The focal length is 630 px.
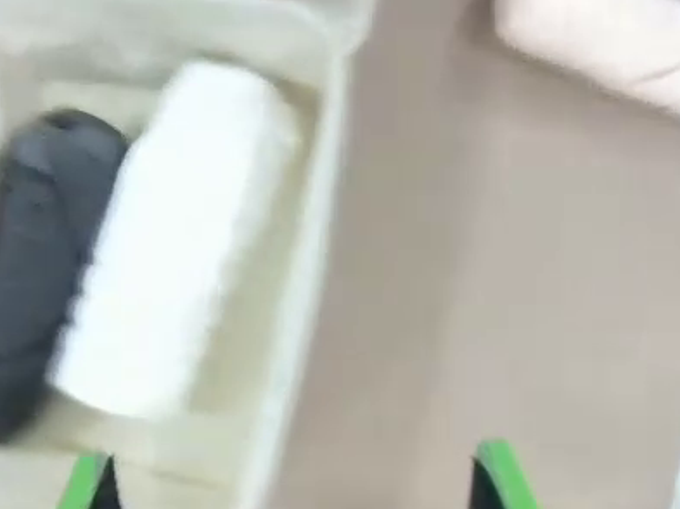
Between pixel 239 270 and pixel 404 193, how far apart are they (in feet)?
0.392

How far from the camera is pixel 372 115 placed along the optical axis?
416 millimetres

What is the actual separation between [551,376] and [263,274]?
0.208 m

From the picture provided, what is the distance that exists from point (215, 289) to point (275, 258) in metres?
0.054

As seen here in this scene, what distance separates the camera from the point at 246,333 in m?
0.395

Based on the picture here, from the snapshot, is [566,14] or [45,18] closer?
[45,18]

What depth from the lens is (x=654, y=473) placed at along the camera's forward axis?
416mm

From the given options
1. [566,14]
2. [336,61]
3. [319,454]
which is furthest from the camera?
[319,454]

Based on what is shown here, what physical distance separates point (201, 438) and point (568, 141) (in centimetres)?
32.4

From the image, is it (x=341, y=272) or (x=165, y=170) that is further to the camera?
(x=341, y=272)

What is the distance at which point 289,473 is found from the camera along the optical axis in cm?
39.7

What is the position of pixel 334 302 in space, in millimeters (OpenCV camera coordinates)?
(-3, 31, 407)

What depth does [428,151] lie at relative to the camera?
41.7 cm

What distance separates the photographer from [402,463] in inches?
15.86

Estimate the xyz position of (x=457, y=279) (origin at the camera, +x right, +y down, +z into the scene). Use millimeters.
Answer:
(79, 16, 413)

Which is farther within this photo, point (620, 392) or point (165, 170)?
point (620, 392)

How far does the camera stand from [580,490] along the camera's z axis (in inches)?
16.17

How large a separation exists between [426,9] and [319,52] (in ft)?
0.531

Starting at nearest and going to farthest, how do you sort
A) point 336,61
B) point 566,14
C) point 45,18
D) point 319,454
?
1. point 336,61
2. point 45,18
3. point 566,14
4. point 319,454

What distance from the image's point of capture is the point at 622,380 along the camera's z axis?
16.45 inches

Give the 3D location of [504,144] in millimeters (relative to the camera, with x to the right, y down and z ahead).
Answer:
(114, -76, 421)

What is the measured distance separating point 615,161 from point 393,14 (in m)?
0.190

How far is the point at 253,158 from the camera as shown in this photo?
1.121 feet
